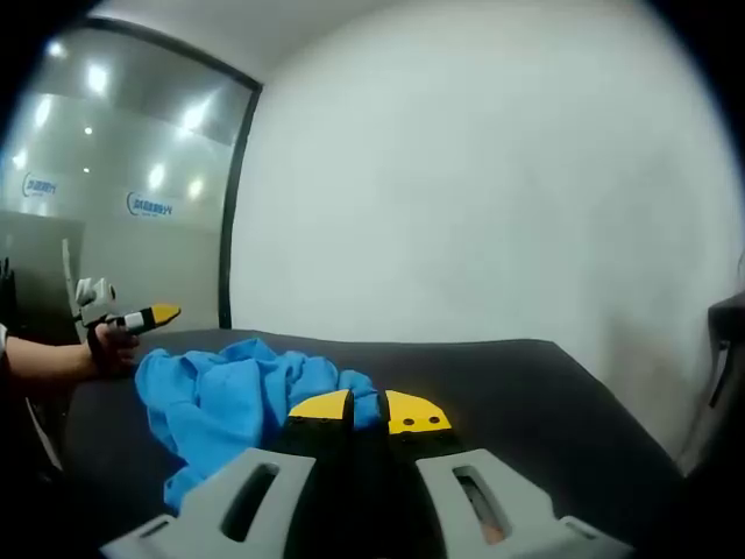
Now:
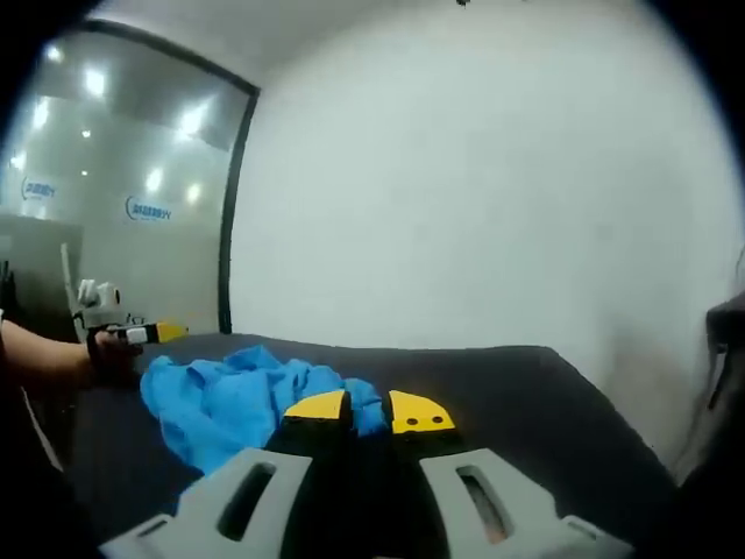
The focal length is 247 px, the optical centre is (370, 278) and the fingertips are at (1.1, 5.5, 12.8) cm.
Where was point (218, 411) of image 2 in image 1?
[207, 400]
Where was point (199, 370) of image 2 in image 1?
[192, 361]
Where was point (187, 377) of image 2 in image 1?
[180, 368]
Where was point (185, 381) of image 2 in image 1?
[178, 371]
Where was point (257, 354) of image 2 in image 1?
[253, 346]
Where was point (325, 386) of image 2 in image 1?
[320, 377]
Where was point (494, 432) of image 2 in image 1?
[492, 430]
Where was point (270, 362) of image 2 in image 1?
[266, 354]
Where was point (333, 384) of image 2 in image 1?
[329, 376]
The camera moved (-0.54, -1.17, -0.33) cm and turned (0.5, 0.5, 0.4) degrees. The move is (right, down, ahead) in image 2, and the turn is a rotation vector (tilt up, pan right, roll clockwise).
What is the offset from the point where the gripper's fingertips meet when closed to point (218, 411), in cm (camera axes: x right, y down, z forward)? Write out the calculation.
In image 1: (207, 400)
Lens distortion: too large to triangulate
Depth ≈ 13.4 cm
Right of the camera ≈ -11.0 cm
Down from the camera ≈ 9.7 cm
Offset = (right, down, depth) − fingertips = (-11.0, 9.7, 13.4) − (1.1, 5.5, 12.8) = (-12.1, 4.2, 0.6) cm
Between the fingers? no
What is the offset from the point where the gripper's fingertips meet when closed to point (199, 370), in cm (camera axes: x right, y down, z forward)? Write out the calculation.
In image 1: (192, 361)
Lens distortion: too large to triangulate
Depth ≈ 16.8 cm
Right of the camera ≈ -15.1 cm
Down from the camera ≈ 8.2 cm
Offset = (right, down, depth) − fingertips = (-15.1, 8.2, 16.8) − (1.1, 5.5, 12.8) = (-16.2, 2.7, 4.0) cm
Between the fingers? no
